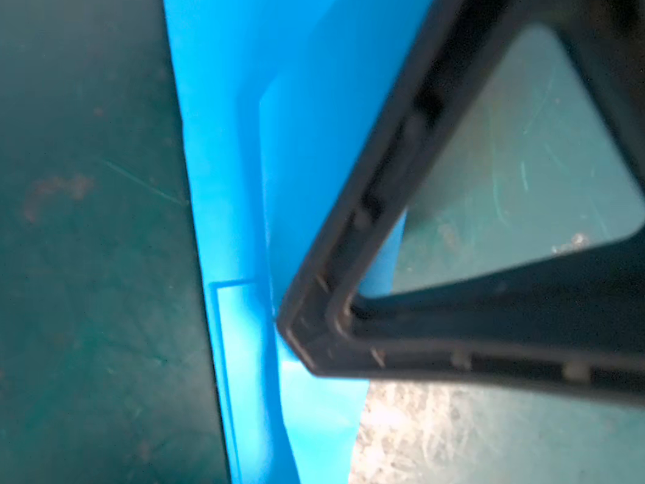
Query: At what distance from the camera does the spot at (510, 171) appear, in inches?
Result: ~4.9 in
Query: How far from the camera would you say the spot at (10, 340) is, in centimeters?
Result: ~7.8 cm
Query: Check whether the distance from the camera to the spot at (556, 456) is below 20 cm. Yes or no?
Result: yes
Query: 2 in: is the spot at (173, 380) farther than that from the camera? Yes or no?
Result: yes
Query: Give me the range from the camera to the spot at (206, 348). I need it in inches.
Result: ~3.6 in
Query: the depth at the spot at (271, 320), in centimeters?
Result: ~9.1 cm
